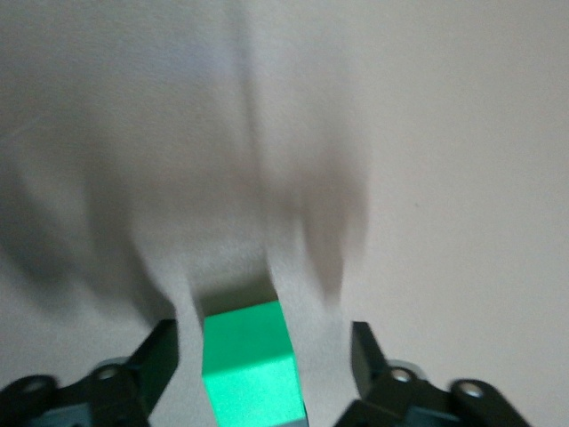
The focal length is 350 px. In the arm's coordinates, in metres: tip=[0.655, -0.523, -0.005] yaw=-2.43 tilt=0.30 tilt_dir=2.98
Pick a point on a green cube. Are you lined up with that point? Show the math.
Green cube: at (250, 365)
Where the gripper would land: (265, 347)
Error right in the picture: about -0.009 m
Error up in the picture: about 0.021 m, after correcting for the viewing angle (in raw pixels, the point is below the landing spot)
Picture right, in the arm's axes = (cos(yaw), sin(yaw)) = (cos(-2.43), sin(-2.43)) = (-0.757, -0.653)
Picture up, in the arm's axes = (-sin(yaw), cos(yaw)) = (0.653, -0.757)
Move = error right * picture right + error up * picture up = -0.009 * (-0.757, -0.653) + 0.021 * (0.653, -0.757) = (0.021, -0.010) m
New position = tip + move = (0.655, -0.523) + (0.021, -0.010) = (0.676, -0.533) m
Length of the move = sqrt(0.021^2 + (-0.010)^2) = 0.023 m
Lined up (within 0.02 m)? 0.023 >= 0.02, so no
